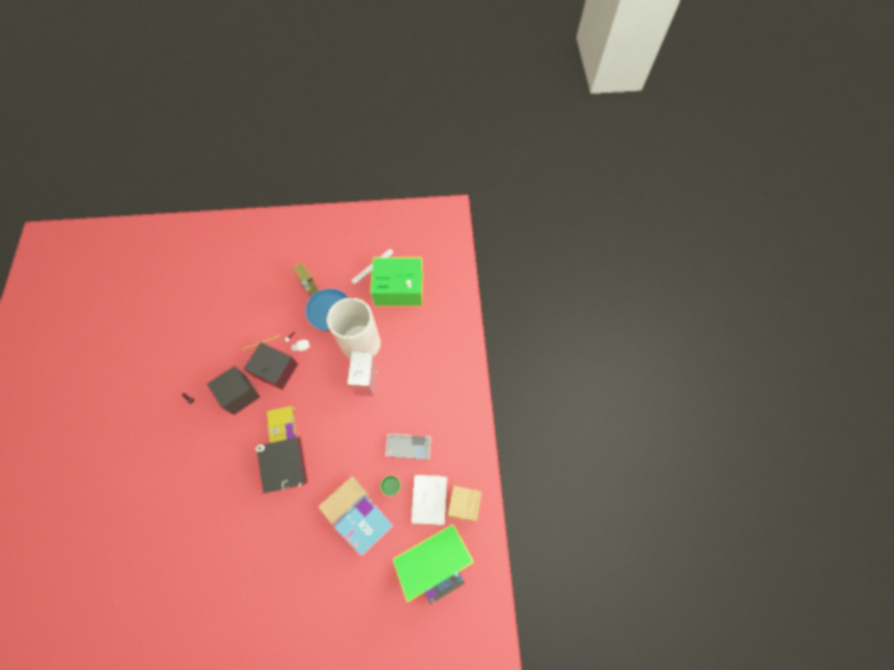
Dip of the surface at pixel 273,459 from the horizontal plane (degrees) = 14
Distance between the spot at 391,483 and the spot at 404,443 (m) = 0.07
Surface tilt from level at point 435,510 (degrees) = 0
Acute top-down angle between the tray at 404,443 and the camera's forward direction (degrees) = 86
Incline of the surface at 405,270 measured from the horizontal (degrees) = 4
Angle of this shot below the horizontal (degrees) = 67
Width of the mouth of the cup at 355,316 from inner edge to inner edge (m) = 0.07
